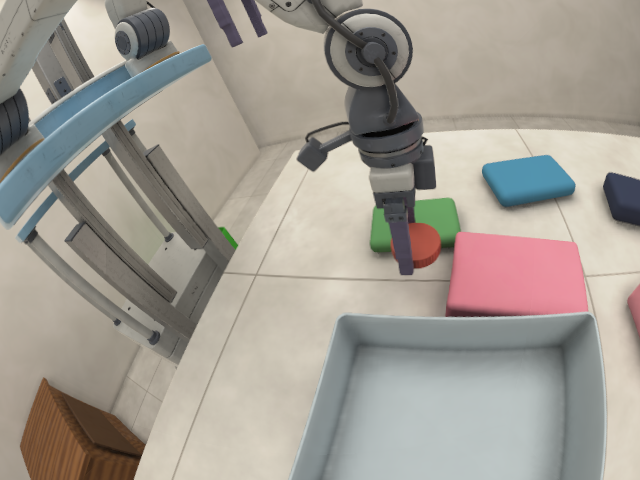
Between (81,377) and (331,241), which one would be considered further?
(81,377)

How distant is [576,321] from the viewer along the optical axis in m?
0.194

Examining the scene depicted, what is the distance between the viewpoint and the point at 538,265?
28.0cm

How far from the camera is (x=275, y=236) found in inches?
23.45

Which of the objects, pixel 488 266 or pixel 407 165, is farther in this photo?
pixel 488 266

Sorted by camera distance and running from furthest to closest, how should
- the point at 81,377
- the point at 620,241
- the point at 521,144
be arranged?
the point at 81,377, the point at 521,144, the point at 620,241

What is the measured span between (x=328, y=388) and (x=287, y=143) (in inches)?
117.69

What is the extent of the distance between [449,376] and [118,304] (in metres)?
1.925

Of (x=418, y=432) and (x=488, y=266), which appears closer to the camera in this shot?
(x=418, y=432)

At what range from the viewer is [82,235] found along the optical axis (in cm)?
44.2

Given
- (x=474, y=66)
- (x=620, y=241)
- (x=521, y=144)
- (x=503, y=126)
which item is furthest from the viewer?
(x=503, y=126)

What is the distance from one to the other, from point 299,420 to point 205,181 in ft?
7.510

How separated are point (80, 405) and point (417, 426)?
1.699m

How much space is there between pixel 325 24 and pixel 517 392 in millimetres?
422

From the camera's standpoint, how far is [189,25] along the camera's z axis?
181.8 centimetres

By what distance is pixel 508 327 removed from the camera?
23.4 centimetres

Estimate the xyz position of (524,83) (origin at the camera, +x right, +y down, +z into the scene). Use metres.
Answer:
(1.846, -1.412, 1.688)

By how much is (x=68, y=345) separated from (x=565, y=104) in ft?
14.294

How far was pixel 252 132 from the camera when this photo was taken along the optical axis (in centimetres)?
299.6

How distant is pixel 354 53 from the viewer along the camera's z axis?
0.158 m

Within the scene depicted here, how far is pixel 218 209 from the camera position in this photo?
7.842ft

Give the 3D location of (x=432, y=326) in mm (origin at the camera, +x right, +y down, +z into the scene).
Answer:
(121, 93, 268)

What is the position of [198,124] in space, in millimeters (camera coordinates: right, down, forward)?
(-1079, -1026, 2114)
